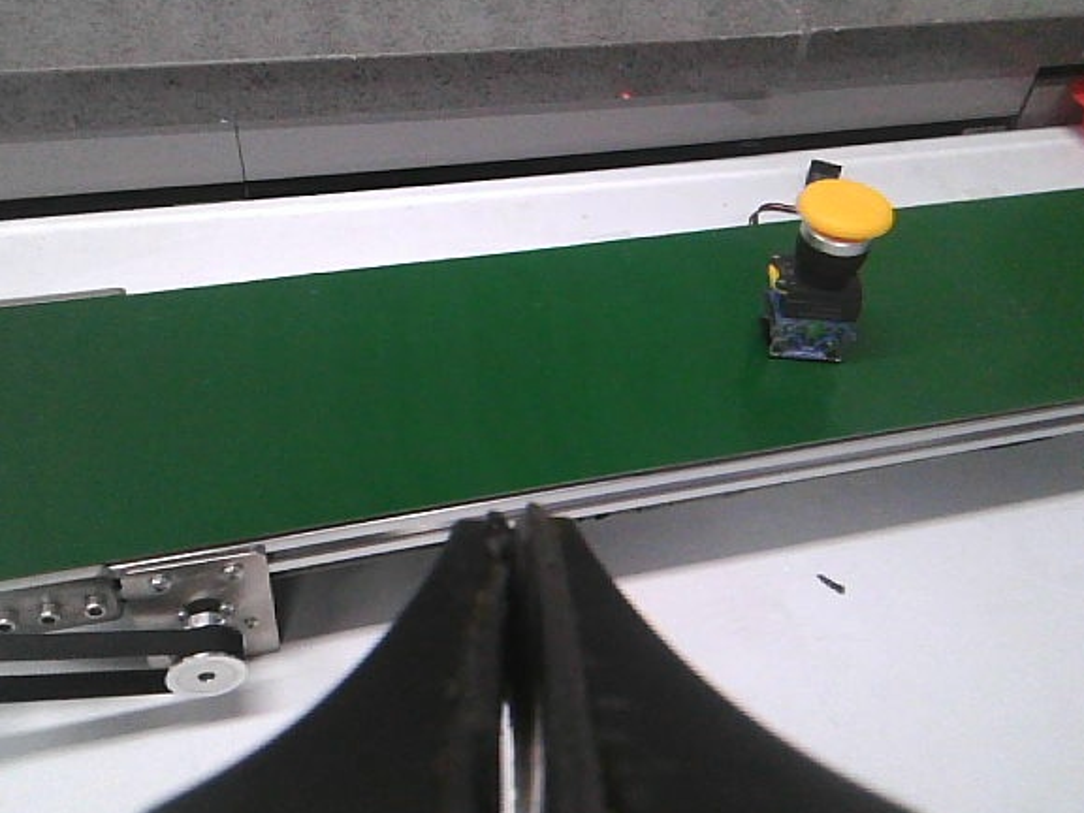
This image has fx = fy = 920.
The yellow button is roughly 0.037 m across.
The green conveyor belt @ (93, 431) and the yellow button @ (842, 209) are 0.315 m apart.
